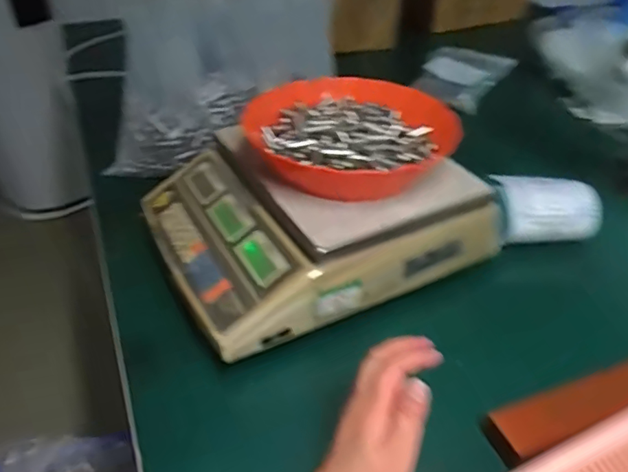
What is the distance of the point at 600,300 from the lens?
671 mm

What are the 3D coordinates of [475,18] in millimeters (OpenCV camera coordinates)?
(391, -526, 1295)

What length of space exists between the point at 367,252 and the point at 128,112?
1.246ft

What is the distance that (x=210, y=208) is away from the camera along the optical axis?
56.7cm

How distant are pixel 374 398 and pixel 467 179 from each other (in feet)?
0.881

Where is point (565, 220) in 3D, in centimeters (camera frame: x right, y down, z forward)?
(28.9, -1.8, 61.4)

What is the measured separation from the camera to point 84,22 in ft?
4.665

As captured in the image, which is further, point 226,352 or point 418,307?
point 418,307

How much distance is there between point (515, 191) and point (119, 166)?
51.8 cm

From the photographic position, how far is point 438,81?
1.002 meters

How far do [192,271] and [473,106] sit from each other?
0.638m

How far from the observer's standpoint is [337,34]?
106.3 cm

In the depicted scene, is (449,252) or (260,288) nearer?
(260,288)

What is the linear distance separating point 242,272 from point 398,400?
208 millimetres

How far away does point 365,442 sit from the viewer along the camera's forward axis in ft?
1.158

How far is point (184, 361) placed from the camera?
595 mm

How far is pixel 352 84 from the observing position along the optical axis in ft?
2.048

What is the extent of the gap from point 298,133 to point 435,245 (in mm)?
174

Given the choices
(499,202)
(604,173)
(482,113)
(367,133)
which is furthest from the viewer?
(482,113)

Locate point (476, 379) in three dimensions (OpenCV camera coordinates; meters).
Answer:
(0.211, 0.186, 0.692)

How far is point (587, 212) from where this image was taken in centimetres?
62.2

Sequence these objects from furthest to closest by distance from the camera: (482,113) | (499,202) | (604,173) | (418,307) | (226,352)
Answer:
1. (482,113)
2. (604,173)
3. (418,307)
4. (499,202)
5. (226,352)

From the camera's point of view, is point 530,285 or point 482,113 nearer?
point 530,285
